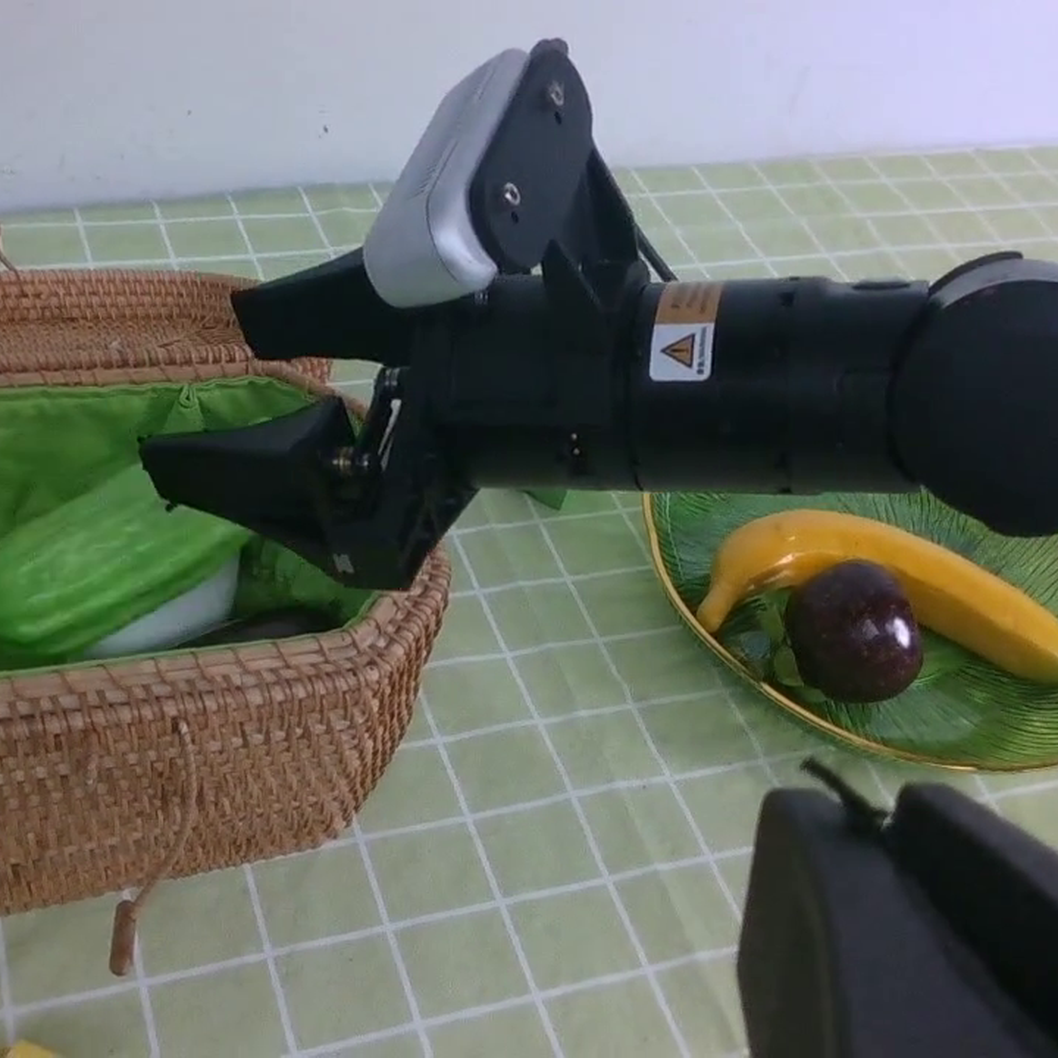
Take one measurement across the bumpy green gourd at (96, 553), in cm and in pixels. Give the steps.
Actual size ≈ 5.5 cm
Opposite edges: (67, 501), (134, 620)
Size in the image = √((134 - 67)² + (620 - 501)²) = 137 px
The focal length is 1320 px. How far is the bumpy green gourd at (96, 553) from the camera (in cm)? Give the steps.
Depth = focal length · actual size / size in the image = 1320 · 5.5 / 137 = 53.0 cm
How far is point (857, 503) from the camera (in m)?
0.719
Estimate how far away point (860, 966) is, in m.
0.088
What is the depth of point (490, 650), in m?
0.622
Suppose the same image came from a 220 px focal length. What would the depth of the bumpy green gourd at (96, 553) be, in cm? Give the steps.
Depth = focal length · actual size / size in the image = 220 · 5.5 / 137 = 8.8 cm
